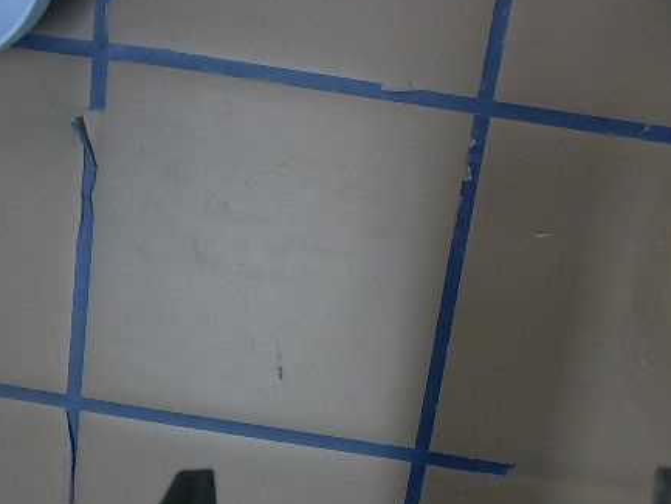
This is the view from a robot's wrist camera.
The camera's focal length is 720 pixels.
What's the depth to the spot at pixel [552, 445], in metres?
0.487 m.
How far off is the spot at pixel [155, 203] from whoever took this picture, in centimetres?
47.4 cm.
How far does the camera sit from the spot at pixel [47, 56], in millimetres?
459 mm.
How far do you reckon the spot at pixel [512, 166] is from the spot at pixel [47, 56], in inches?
11.9 in.
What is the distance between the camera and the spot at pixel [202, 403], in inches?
19.8 in.
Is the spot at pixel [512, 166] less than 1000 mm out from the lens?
Yes.
